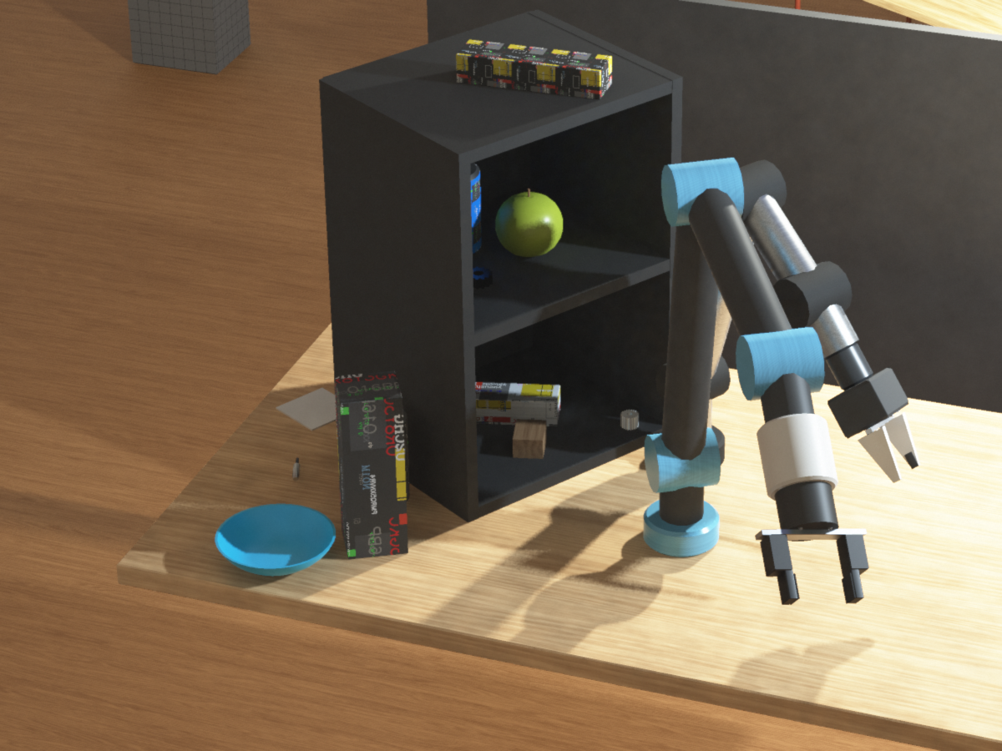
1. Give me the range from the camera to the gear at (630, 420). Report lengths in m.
About 3.76 m from the camera.
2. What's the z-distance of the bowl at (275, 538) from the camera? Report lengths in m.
Around 3.57 m.
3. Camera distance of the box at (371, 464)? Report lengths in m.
About 3.48 m from the camera.
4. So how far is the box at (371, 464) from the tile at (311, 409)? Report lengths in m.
0.39 m
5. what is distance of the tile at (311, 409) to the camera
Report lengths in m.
About 3.85 m from the camera.
